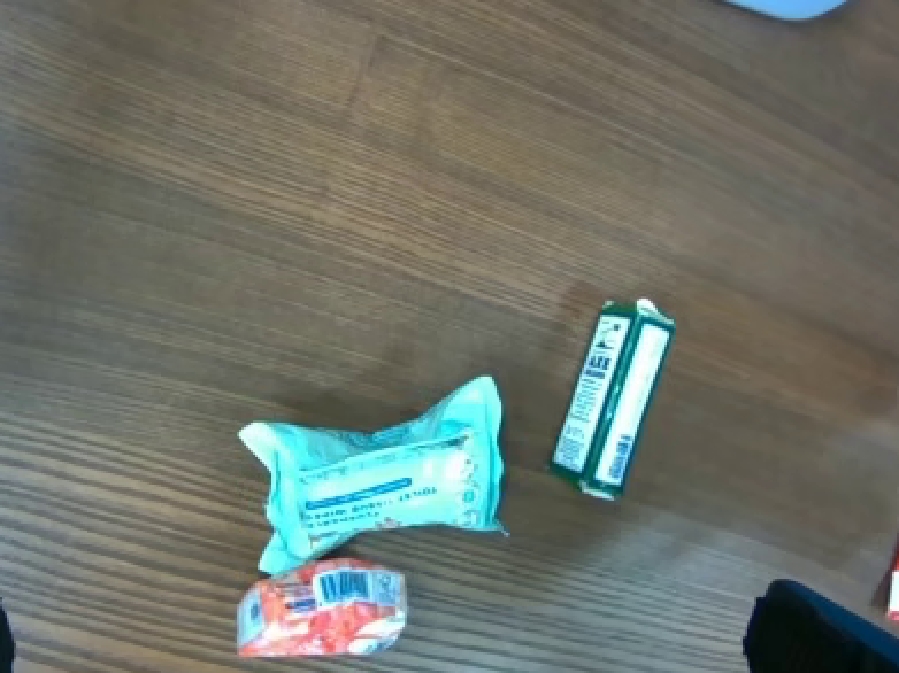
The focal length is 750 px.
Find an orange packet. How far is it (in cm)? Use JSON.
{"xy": [327, 609], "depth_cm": 33.0}
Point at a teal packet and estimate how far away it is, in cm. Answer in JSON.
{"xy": [410, 474], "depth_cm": 33.6}
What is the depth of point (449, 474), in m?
0.341
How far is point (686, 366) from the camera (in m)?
0.423
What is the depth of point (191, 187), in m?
0.339
